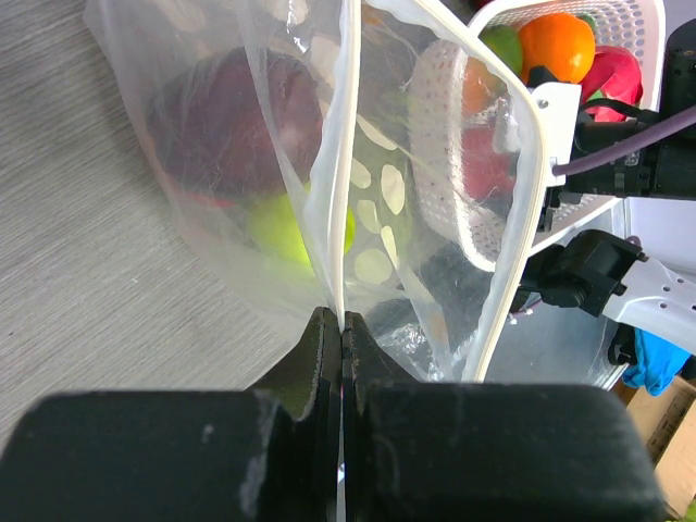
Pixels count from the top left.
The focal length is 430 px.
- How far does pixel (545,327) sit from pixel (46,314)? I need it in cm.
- Around 66.6cm
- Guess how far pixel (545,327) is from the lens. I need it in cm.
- Around 69.1cm
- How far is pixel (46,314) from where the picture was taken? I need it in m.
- Around 0.287m
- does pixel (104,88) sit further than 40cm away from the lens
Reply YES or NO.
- NO
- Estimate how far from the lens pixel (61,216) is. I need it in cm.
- Around 27.7cm
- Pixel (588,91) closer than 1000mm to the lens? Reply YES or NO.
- YES
